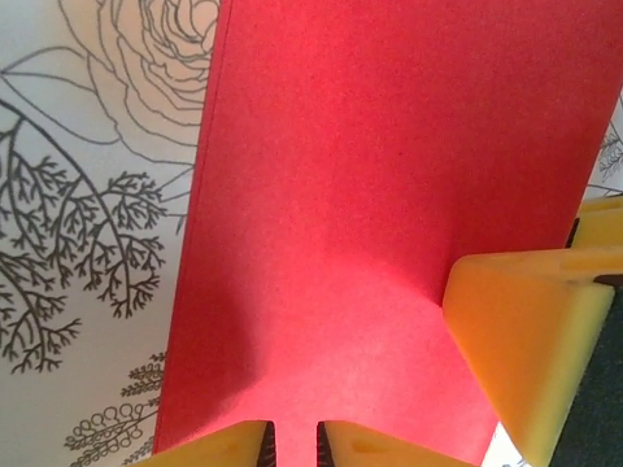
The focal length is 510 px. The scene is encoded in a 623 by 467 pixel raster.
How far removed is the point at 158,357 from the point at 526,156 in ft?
0.292

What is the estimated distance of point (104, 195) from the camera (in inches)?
2.82

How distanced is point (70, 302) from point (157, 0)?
0.147ft

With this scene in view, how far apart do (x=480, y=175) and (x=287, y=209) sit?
0.153ft

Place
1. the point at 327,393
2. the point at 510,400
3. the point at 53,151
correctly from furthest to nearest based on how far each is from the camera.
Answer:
1. the point at 327,393
2. the point at 510,400
3. the point at 53,151

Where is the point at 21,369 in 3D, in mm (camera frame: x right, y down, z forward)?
(-43, 20, 72)

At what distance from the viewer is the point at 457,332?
110mm

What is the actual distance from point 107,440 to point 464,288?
0.249 ft

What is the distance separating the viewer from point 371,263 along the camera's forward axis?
0.105m

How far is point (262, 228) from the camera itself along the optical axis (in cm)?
8.9

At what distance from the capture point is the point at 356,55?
0.088 meters

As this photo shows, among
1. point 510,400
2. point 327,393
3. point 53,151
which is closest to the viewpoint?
point 53,151

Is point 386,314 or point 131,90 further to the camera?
point 386,314

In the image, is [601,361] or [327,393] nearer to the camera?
[601,361]

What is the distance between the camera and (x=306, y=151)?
0.292 ft

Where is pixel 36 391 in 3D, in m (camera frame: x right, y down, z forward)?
(-0.042, 0.024, 0.074)

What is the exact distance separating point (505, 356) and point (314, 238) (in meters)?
0.041

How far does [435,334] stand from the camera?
12.3 centimetres

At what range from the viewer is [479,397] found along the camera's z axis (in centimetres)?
14.1

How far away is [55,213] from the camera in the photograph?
6.8cm

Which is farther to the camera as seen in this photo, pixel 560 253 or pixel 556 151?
pixel 556 151

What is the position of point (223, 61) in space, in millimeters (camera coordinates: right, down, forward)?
(-13, -26, 76)
